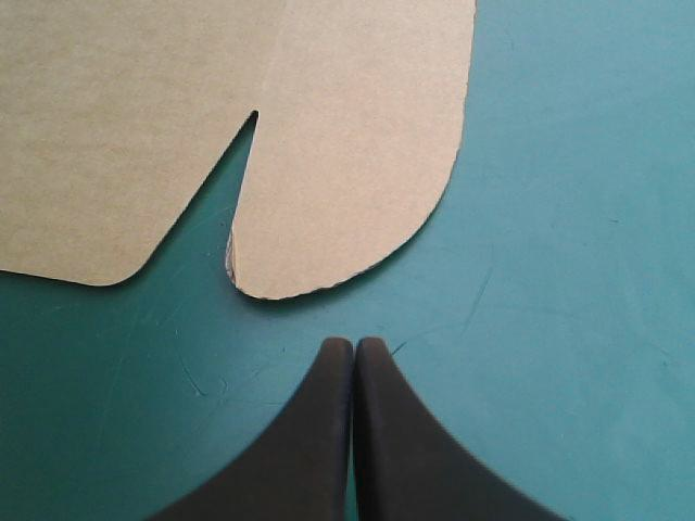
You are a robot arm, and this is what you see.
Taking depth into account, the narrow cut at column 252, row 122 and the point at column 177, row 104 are 0.038 meters apart.
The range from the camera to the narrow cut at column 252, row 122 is 0.259 meters.
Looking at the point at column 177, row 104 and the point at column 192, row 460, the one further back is the point at column 177, row 104.
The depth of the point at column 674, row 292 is 0.233 meters.
